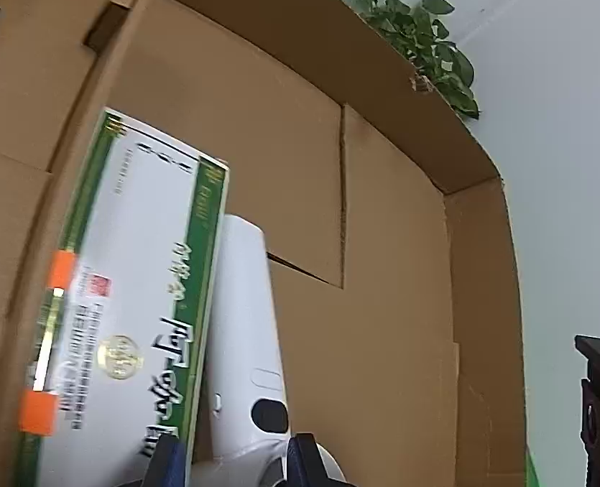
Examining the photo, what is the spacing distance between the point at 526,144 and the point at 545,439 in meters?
0.616

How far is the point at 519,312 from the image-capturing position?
0.358 meters

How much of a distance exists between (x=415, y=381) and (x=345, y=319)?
9.3cm

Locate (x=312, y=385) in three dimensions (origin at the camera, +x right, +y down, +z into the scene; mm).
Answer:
(8, 75, 227)

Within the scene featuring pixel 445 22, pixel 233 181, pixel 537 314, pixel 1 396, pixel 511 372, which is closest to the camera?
pixel 1 396

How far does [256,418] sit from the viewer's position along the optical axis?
0.486 feet

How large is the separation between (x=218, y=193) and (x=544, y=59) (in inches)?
43.11

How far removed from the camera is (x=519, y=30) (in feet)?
3.253

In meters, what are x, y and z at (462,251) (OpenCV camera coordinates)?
(0.162, 0.002, 0.421)

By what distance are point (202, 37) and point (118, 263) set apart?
19.2 centimetres

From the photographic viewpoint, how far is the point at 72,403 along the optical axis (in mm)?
99

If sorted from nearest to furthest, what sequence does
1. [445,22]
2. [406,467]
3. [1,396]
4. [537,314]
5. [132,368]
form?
1. [1,396]
2. [132,368]
3. [406,467]
4. [537,314]
5. [445,22]

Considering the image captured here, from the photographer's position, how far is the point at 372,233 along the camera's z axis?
1.049ft

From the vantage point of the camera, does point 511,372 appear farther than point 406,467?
Yes

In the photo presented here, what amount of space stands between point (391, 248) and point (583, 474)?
23.99 inches

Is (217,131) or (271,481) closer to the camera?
(271,481)

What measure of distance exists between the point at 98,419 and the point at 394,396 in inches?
8.77

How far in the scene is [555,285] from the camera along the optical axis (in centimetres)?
74.5

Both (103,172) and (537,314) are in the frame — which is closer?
(103,172)

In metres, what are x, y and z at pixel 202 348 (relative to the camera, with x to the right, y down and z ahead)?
(-0.032, 0.034, 0.138)

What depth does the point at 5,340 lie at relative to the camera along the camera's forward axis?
3.47 inches

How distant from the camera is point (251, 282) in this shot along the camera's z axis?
0.176 meters

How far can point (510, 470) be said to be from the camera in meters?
0.298
